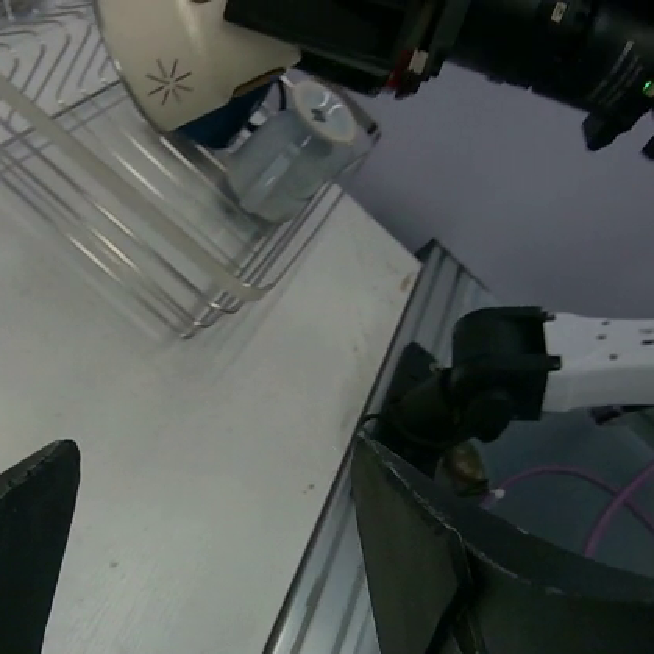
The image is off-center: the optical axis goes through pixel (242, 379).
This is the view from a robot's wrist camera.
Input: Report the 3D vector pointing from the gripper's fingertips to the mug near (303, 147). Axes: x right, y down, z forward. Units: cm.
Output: 5.9, -21.9, 36.1
